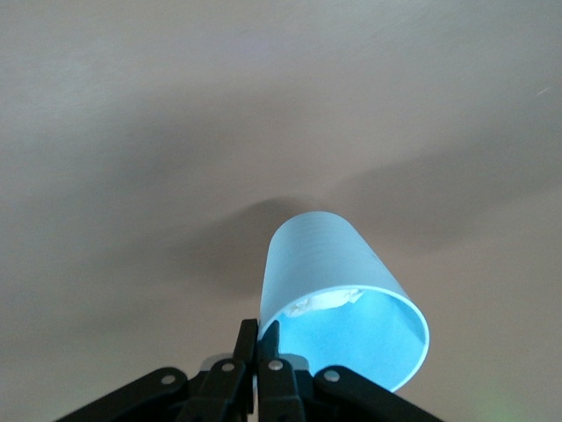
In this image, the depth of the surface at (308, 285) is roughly 6 inches.
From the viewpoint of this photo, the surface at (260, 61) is 9 inches away.
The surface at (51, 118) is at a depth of 9 inches.
